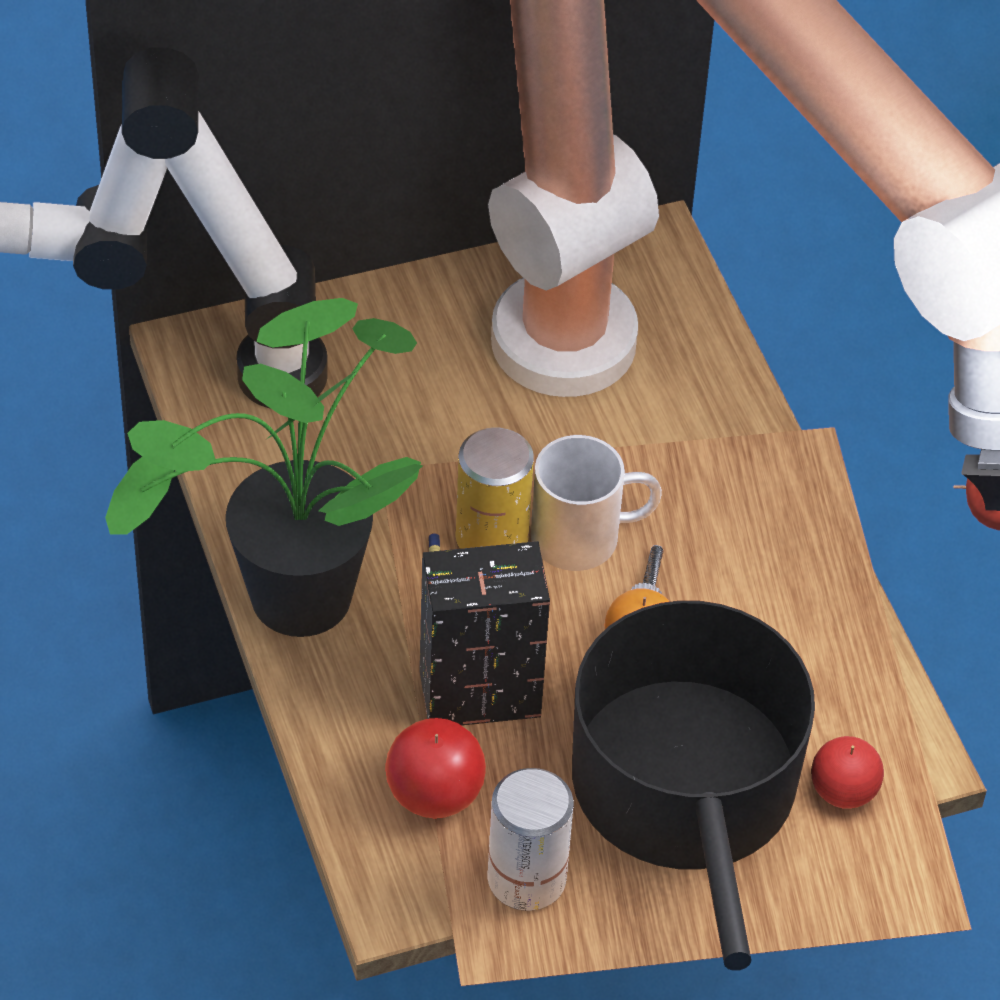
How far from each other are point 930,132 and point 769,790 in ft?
1.84

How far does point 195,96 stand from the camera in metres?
2.73

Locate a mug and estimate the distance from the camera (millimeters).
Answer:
(582, 501), 2935 millimeters

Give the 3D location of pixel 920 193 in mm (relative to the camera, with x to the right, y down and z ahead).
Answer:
(321, -234, 2450)

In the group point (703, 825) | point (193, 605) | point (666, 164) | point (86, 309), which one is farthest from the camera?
point (86, 309)

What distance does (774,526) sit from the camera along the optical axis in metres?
2.93

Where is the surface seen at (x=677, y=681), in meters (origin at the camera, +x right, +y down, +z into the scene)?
(0.156, 0.159, 2.815)

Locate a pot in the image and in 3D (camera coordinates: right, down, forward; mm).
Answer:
(692, 736), at (167, 205, 2780)

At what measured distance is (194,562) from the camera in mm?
3375

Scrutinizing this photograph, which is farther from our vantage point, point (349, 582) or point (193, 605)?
point (193, 605)

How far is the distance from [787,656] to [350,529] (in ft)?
1.28

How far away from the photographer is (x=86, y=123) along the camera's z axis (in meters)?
4.13

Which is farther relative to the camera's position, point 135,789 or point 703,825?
point 135,789

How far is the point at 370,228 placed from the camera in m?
3.07

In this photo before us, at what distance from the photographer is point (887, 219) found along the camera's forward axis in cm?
407.2

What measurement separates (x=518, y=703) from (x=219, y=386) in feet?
1.53

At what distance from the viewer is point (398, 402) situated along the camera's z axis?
9.877ft

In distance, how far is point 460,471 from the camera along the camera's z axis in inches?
111.00

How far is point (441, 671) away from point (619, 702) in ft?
0.58
